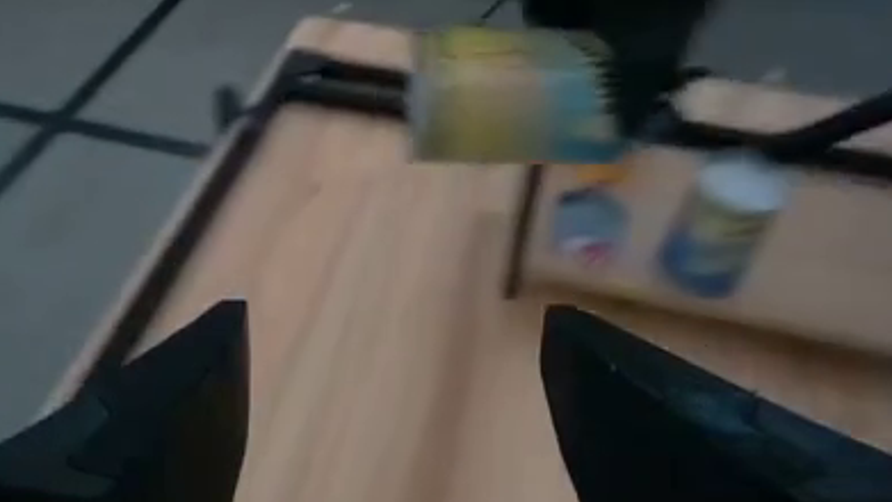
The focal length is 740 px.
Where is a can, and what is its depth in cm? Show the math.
Location: (742, 185)
Edge pixels: (686, 287), (759, 155)
Apparent size = sqrt((759 - 686)^2 + (287 - 155)^2) = 151 px
Actual size: about 11.7 cm
Distance from the camera = focal length * actual size / apparent size = 740 * 11.7 / 151 = 57.3 cm
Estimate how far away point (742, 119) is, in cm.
83.0
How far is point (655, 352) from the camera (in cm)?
8.8
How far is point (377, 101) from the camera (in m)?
0.85
